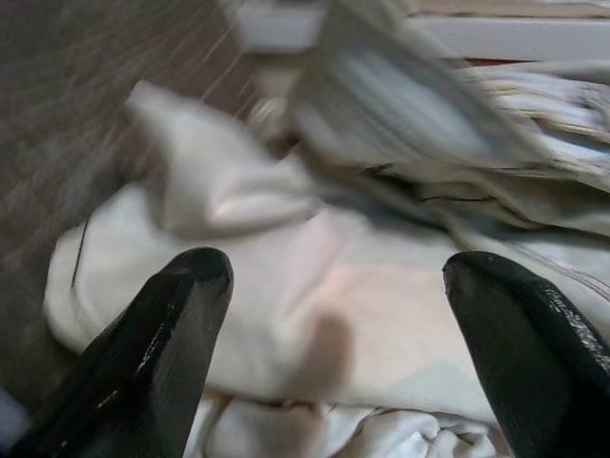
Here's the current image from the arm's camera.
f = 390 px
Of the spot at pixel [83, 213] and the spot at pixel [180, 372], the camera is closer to the spot at pixel [180, 372].
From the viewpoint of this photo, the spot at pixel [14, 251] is 0.179m away.
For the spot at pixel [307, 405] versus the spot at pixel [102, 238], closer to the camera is the spot at pixel [307, 405].
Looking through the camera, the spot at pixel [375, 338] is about 0.153m away.
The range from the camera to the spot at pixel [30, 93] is 0.202m.
